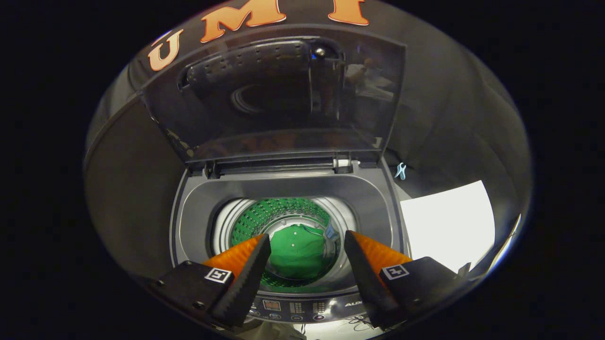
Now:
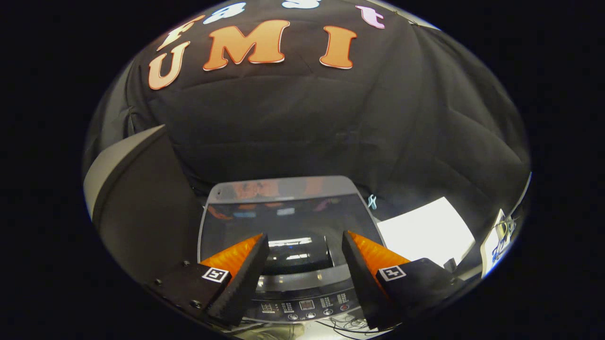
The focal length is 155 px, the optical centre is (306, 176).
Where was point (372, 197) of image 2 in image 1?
[402, 166]
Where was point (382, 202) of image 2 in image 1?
[412, 172]
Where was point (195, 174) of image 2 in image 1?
hidden
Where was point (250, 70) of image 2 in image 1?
[251, 32]
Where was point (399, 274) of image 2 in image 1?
on the gripper
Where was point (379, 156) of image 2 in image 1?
[412, 120]
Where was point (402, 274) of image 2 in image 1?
on the gripper
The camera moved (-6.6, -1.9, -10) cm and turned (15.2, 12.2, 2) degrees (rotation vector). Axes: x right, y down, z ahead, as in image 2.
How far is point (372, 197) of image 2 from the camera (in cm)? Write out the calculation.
In image 1: (402, 166)
Lens distortion: too large to triangulate
Estimated depth ≈ 115.9 cm
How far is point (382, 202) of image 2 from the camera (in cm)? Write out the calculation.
In image 1: (412, 172)
Lens distortion: too large to triangulate
Estimated depth ≈ 113.7 cm
